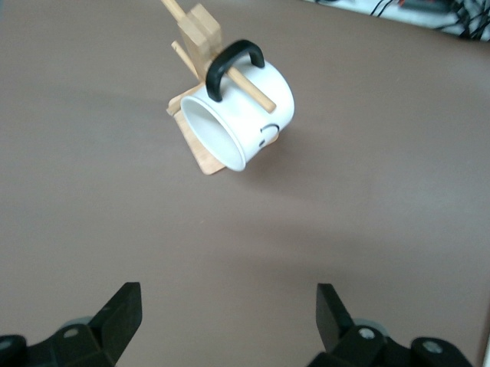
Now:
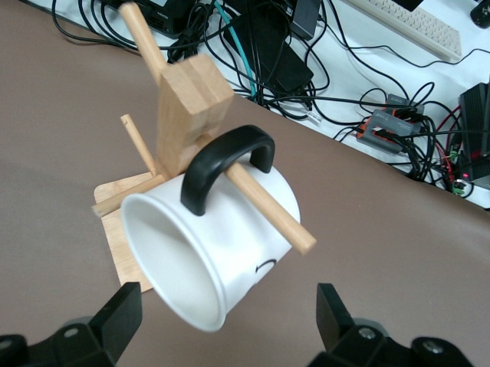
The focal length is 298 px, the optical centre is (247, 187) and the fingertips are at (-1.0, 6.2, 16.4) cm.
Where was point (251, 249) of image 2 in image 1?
[255, 118]
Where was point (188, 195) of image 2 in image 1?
[210, 91]
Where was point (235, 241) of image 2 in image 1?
[243, 115]
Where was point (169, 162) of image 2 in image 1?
[202, 73]
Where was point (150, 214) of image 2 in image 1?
[198, 108]
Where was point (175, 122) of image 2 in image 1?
[194, 50]
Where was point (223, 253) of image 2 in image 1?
[237, 123]
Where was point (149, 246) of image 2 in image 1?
[203, 130]
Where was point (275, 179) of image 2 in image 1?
[267, 71]
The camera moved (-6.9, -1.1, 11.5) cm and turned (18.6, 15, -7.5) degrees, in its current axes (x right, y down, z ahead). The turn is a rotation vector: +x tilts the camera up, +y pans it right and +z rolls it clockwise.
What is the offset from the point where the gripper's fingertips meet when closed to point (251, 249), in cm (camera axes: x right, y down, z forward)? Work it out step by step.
Match in image 1: (255, 118)
Lens distortion: small
With the camera's turn undone = (255, 118) rotated by (-18.6, -15, 7.5) degrees = (179, 212)
Disparity in x = 179 - 251 = -72 px
Pixels from centre = 179 - 247 = -68 px
Depth = (focal length × move right - pixels from centre × move ahead) / disparity = (298 × (-6.9) - (-68) × 11.5) / (-72) = (-2056.2 - (-782)) / (-72) = -1274.2 / (-72) = 17.7 cm
Right of the camera = (x - centre x) × depth / focal length = (251 - 247) × 17.7 / 298 = 0.2 cm
Down from the camera = (y - centre y) × depth / focal length = (249 - 187) × 17.7 / 298 = 3.7 cm
From the fingertips = (right, down, depth) - fingertips = (0.2, 3.7, 17.7) - (-1.0, 6.2, 16.4) = (1.2, -2.5, 1.3) cm
Between the fingers? no
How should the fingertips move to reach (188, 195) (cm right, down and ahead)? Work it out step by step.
Match in image 1: (210, 91)
Lens distortion: small
With the camera's turn undone = (210, 91) rotated by (-18.6, -15, 7.5) degrees = (137, 179)
Disparity in x = 137 - 188 = -51 px
Pixels from centre = 137 - 247 = -110 px
Depth = (focal length × move right - pixels from centre × move ahead) / disparity = (298 × (-6.9) - (-110) × 11.5) / (-51) = (-2056.2 - (-1265)) / (-51) = -791.2 / (-51) = 15.5 cm
Right of the camera = (x - centre x) × depth / focal length = (188 - 247) × 15.5 / 298 = -3.1 cm
Down from the camera = (y - centre y) × depth / focal length = (195 - 187) × 15.5 / 298 = 0.4 cm
From the fingertips = (right, down, depth) - fingertips = (-3.1, 0.4, 15.5) - (-1.0, 6.2, 16.4) = (-2.1, -5.8, -0.9) cm
Between the fingers? no
